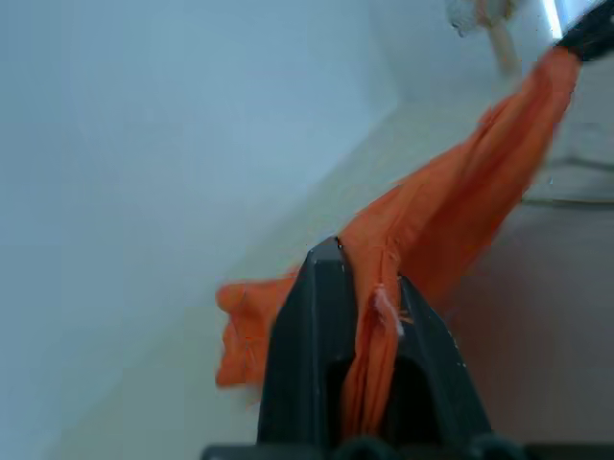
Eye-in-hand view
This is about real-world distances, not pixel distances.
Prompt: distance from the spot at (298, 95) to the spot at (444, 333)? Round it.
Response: 81 cm

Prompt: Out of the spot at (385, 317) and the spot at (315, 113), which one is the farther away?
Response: the spot at (315, 113)

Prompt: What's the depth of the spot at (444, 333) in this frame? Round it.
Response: 7 cm

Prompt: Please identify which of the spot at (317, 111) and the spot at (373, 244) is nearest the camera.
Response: the spot at (373, 244)

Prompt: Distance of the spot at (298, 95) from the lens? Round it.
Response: 82 cm

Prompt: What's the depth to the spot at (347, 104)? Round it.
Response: 89 cm

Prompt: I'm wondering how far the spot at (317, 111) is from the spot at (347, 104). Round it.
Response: 9 cm

